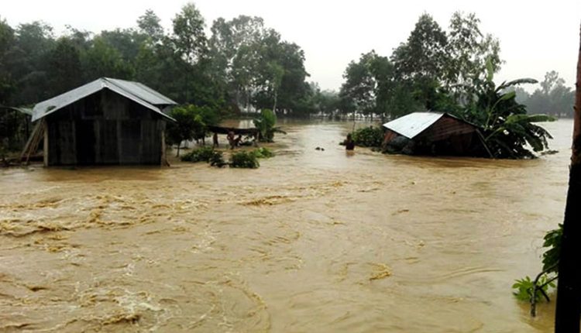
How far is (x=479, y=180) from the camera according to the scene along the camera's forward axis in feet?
50.9

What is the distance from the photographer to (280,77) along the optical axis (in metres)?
52.5

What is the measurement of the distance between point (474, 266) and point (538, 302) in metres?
1.36

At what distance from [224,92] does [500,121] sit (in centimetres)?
3352

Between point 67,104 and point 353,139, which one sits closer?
point 67,104

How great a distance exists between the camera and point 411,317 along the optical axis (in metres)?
5.07

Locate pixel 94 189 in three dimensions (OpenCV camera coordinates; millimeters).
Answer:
(-5312, 621, 11898)

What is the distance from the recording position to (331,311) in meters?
5.21

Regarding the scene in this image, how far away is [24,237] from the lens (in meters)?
7.62

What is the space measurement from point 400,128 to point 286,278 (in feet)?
66.2

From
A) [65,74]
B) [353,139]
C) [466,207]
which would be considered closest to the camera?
[466,207]

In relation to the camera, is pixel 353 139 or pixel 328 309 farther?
pixel 353 139

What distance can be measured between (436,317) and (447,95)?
89.1ft

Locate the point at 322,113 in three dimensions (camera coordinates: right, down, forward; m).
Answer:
(4.80, -7.92, 65.38)

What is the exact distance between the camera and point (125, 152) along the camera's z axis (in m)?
16.1

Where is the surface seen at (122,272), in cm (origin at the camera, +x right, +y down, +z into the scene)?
(-236, 150, 615)

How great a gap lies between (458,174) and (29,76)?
33.8 m

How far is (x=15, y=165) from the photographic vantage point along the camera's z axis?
15.7 m

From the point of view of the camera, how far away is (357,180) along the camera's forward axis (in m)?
14.9

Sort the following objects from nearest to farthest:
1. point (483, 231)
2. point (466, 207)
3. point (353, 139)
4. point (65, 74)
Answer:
point (483, 231) < point (466, 207) < point (353, 139) < point (65, 74)

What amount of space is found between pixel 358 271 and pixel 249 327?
2.28 m

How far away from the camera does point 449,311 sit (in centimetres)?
524
